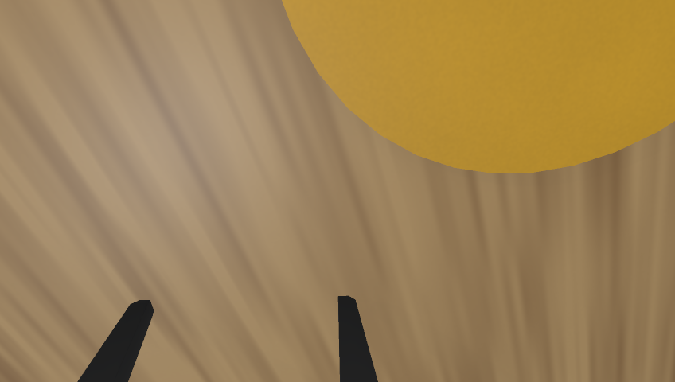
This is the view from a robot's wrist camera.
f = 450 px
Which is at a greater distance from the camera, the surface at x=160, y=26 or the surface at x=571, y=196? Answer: the surface at x=571, y=196
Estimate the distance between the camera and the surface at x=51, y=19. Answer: 6.9 cm
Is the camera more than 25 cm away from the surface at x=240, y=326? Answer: no
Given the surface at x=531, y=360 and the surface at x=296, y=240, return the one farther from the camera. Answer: the surface at x=531, y=360
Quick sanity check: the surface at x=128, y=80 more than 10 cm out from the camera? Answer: no
